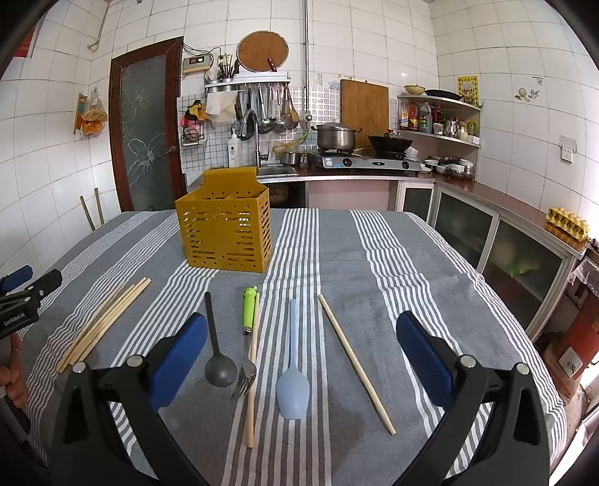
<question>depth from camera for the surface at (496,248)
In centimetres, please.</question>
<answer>About 92.3 centimetres.</answer>
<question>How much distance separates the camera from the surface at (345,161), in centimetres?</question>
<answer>Roughly 122.2 centimetres from the viewpoint.</answer>
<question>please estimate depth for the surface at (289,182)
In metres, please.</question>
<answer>Looks like 1.264 metres.</answer>
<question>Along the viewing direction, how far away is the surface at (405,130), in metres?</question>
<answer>Approximately 1.592 metres.</answer>
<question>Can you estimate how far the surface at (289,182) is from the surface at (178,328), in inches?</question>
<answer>It comes to 43.6 inches.</answer>
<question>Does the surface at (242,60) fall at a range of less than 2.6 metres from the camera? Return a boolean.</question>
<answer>True</answer>
